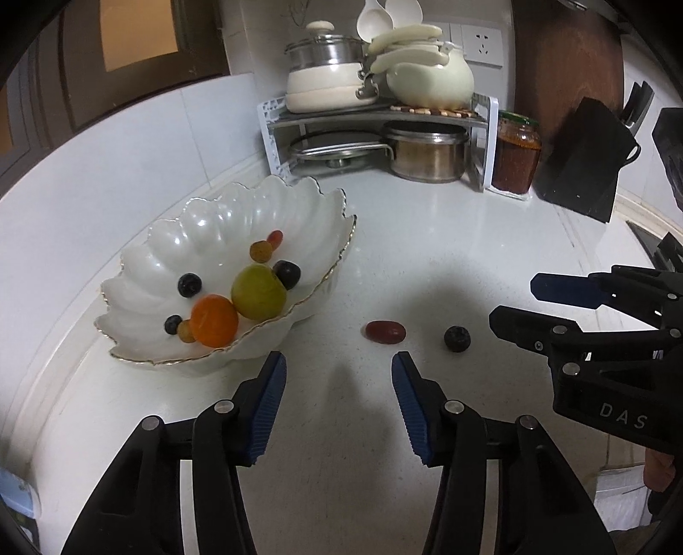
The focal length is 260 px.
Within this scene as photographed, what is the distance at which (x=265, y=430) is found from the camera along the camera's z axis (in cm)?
7.8

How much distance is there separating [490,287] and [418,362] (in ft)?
0.386

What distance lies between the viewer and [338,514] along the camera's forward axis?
0.120 meters

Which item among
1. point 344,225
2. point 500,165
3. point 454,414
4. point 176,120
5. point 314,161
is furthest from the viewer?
point 314,161

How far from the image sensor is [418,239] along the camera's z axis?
0.305 metres

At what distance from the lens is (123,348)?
0.156 m

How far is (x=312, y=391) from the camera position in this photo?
18.8cm

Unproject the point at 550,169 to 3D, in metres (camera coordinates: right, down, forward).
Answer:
(0.413, -0.235, 0.348)

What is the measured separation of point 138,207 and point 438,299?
1.355 feet

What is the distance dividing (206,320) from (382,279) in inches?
6.69

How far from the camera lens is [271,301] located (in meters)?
0.209

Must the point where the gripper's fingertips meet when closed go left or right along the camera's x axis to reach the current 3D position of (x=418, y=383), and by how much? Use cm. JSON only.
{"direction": "right", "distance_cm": 3.0}

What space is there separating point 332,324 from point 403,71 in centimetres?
40.3

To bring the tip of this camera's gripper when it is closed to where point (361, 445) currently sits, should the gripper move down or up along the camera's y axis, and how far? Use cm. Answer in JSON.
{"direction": "down", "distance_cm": 7.0}

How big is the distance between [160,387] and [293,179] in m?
0.437

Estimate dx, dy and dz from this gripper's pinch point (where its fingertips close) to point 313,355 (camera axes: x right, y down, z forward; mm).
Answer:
(-20, 19, 80)

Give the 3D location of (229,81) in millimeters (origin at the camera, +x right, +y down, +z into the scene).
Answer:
(-205, -390, 345)

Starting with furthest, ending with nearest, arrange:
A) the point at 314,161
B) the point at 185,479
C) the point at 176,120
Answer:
the point at 314,161 → the point at 176,120 → the point at 185,479

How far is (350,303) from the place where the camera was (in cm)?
24.5

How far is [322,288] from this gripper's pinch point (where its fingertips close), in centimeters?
5.7

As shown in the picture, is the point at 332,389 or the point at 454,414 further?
the point at 332,389

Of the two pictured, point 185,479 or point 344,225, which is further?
point 344,225

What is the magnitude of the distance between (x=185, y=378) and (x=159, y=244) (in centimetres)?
18.9

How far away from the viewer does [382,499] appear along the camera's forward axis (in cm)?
12.5

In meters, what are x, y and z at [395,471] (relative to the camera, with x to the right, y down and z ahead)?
(0.037, 0.118, 0.137)

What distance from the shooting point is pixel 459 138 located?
35.2 centimetres

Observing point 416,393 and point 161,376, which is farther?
point 161,376
